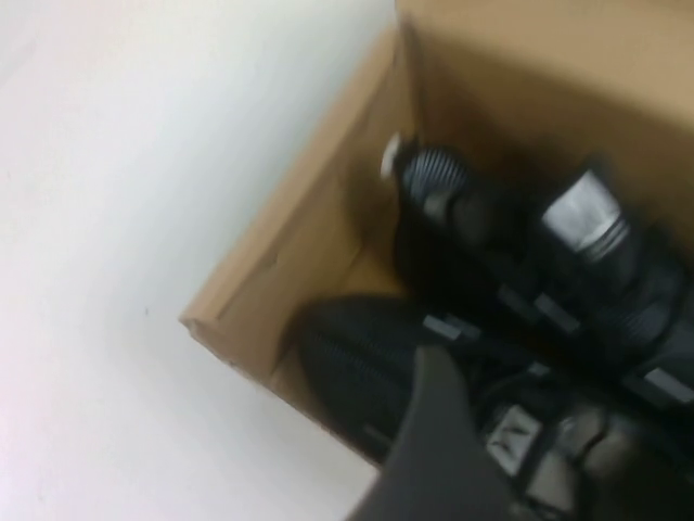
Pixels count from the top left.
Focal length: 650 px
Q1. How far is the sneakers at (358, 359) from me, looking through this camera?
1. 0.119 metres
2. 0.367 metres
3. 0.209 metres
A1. 2

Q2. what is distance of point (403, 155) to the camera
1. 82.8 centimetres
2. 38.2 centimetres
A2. 2

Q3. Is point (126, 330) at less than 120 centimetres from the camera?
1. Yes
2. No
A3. 1

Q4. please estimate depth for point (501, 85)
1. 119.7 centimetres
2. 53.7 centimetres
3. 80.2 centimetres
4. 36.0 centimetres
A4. 4

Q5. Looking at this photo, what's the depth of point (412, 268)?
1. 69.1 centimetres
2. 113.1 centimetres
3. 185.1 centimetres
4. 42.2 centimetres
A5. 4

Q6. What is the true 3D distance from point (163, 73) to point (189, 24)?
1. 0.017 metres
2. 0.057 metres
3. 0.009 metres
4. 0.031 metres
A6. 2

